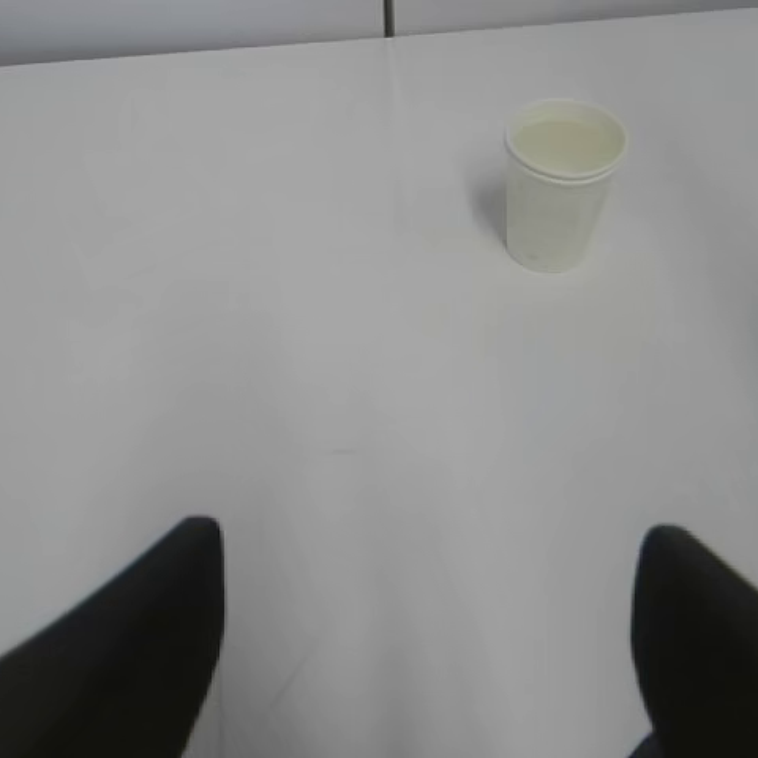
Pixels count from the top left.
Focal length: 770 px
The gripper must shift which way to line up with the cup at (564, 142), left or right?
right
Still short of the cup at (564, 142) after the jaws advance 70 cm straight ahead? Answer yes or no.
No
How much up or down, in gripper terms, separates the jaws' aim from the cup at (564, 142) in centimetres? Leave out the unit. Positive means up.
+2.3
